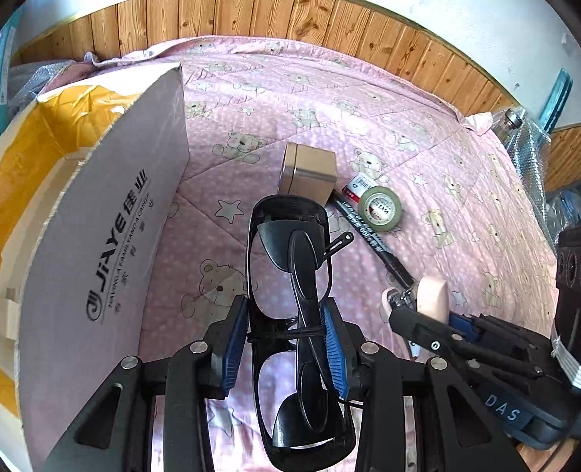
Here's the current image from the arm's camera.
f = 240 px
(1) Now find how far the surface at (90,180) is from the surface at (282,188). Round it. Tell me briefly.
Solution: Roughly 7 inches in a straight line.
(2) How far away does the surface at (282,188) sit from the point where this was shot? Round it. Tell me briefly.
Solution: Roughly 9 inches from the viewpoint.
(3) What's the depth to the surface at (479,226)? Round it. Tell me briefly.
Solution: Depth: 12 inches.
